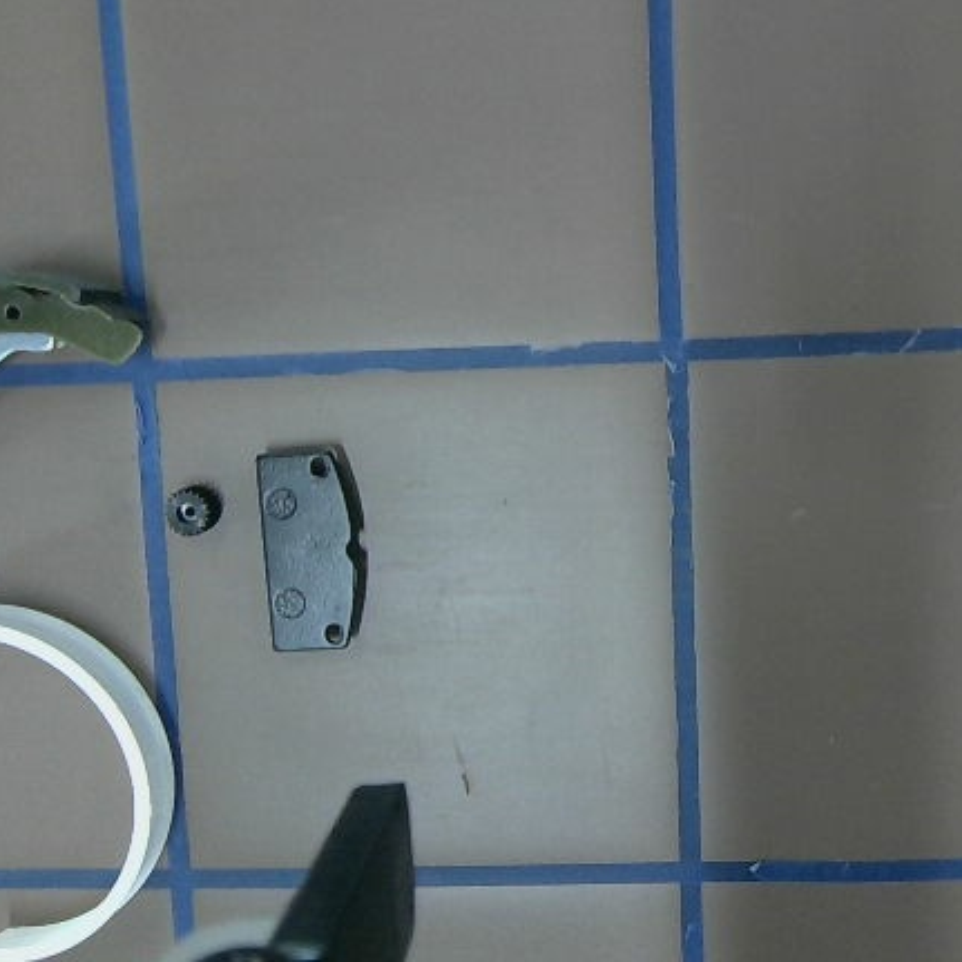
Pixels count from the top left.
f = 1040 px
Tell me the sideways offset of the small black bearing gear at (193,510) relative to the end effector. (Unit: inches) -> left 8.5 inches
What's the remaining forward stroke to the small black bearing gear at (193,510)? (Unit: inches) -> 12.0 inches
